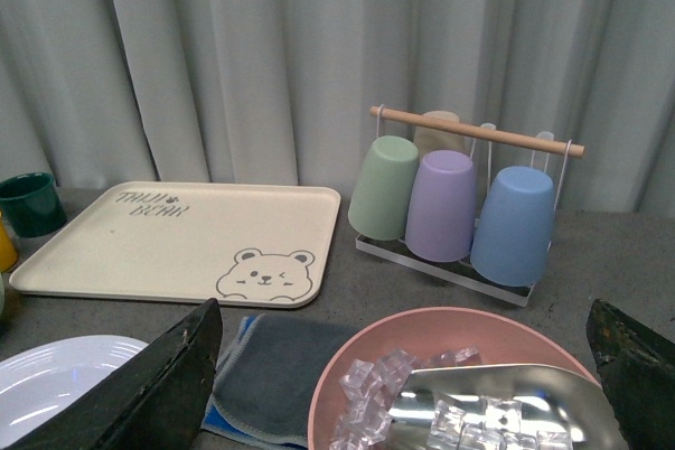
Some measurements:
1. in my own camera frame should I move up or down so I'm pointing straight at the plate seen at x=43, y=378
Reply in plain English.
Seen from the hand camera, aiming at the plate seen at x=43, y=378 calls for a shift down.
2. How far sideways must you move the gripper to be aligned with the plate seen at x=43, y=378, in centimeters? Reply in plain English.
The side-to-side move that centers the gripper on the plate seen at x=43, y=378 is 29.2 cm left.
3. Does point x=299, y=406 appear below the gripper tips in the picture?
Yes.
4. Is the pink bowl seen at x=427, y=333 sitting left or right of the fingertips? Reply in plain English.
Relative to the gripper, the pink bowl seen at x=427, y=333 is on the right.
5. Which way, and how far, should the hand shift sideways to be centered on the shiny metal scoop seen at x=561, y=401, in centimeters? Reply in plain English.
Taken left-right from the claw, the shiny metal scoop seen at x=561, y=401 is located 12.2 cm right.
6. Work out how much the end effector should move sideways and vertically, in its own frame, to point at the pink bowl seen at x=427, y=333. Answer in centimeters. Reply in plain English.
In the end effector's frame, pointing the fingers straight at the pink bowl seen at x=427, y=333 calls for a shift of 4.8 cm right and 20.1 cm down.
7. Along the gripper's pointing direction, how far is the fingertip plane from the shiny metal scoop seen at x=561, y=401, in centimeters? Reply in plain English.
Looking down the gripper's axis, the fingertips are behind the shiny metal scoop seen at x=561, y=401 by 10.9 cm.
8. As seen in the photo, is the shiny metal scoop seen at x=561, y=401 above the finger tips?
No.
